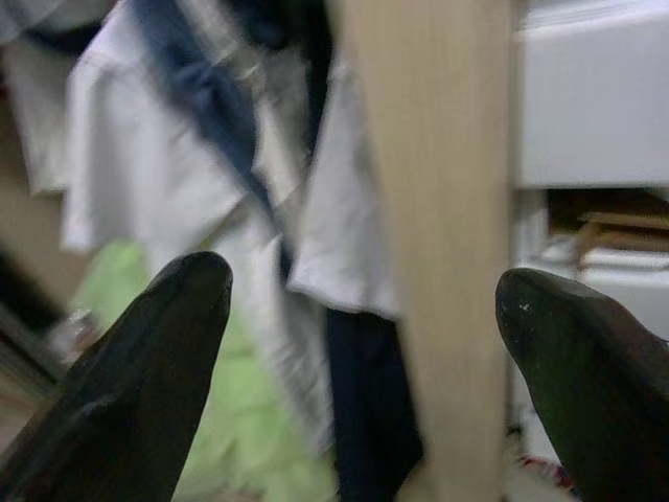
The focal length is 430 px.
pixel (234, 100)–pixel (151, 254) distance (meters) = 0.167
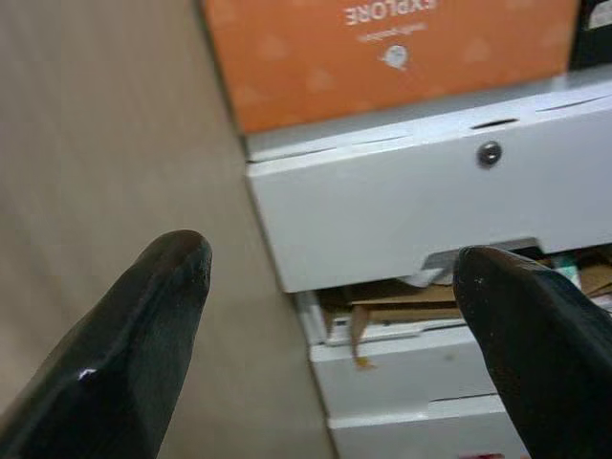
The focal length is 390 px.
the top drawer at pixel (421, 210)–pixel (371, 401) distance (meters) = 0.348
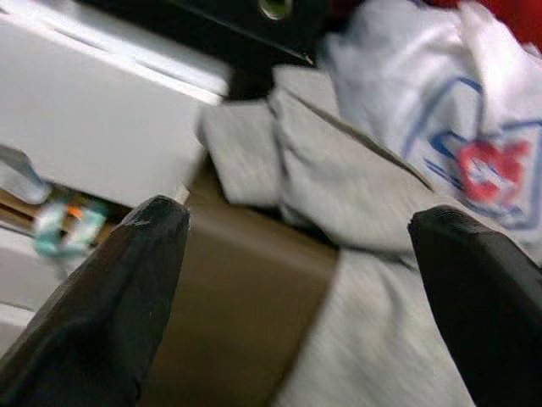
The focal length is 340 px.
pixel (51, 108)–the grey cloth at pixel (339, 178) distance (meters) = 0.281
